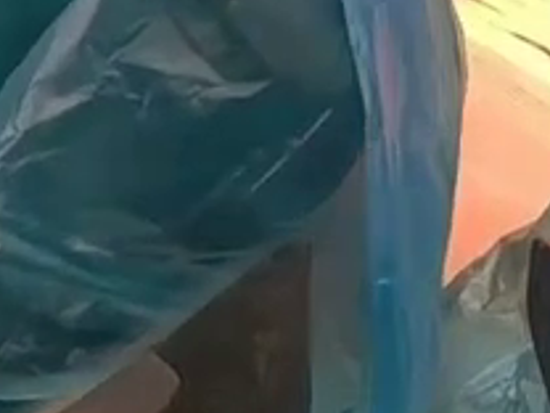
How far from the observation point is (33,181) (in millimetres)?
129

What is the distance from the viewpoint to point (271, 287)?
0.089 m

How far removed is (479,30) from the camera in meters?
0.348

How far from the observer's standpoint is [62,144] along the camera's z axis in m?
0.127

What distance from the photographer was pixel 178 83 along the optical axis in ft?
0.412

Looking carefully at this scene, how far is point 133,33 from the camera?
0.123 m
